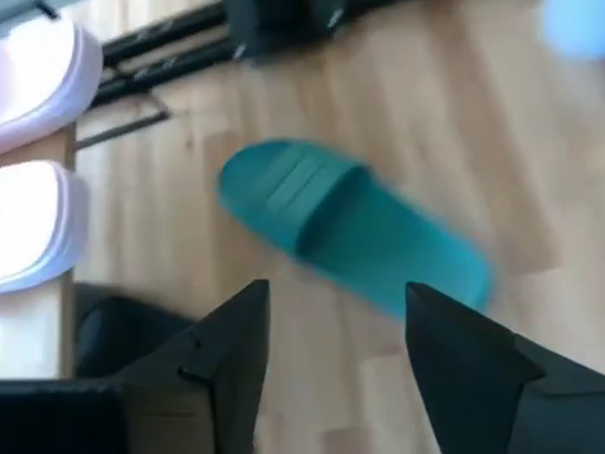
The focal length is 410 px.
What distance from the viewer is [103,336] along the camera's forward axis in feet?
1.232

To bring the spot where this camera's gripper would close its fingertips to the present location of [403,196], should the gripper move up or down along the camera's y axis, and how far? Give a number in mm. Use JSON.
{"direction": "up", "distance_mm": 48}

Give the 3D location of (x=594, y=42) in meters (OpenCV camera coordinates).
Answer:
(0.261, -0.165, 0.360)

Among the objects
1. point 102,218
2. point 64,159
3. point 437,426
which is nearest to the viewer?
point 437,426

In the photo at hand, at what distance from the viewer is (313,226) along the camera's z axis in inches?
14.70

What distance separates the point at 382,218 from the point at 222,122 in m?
0.214

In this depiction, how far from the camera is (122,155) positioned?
1.589 ft

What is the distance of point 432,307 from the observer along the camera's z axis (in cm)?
8.6

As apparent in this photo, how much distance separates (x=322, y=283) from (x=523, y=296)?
16.6 cm

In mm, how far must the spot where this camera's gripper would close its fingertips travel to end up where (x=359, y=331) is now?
253

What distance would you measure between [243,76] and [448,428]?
451mm

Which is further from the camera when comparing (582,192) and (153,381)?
(582,192)

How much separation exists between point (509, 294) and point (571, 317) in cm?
4.6

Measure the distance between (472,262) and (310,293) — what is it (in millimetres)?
141

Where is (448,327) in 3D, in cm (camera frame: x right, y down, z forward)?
(2.8, 1.9, 7.8)

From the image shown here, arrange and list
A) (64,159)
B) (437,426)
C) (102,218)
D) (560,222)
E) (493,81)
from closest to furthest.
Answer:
(437,426)
(64,159)
(560,222)
(493,81)
(102,218)

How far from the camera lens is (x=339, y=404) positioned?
33.8 cm

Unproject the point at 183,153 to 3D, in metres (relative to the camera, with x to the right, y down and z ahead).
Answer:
(-0.133, -0.082, 0.459)

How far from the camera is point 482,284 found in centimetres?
32.7

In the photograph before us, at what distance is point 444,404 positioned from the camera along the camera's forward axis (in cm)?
8.1

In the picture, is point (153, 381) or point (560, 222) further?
point (560, 222)

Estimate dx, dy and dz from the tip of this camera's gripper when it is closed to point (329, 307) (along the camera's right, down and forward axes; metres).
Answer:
(0.013, 0.051, 0.254)

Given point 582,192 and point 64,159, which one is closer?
point 64,159

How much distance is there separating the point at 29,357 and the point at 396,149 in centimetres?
33.2

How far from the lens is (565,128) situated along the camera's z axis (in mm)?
350

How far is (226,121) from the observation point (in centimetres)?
45.5

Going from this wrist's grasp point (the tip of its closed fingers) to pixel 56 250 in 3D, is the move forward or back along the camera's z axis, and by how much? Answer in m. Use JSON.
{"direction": "forward", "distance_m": 0.134}
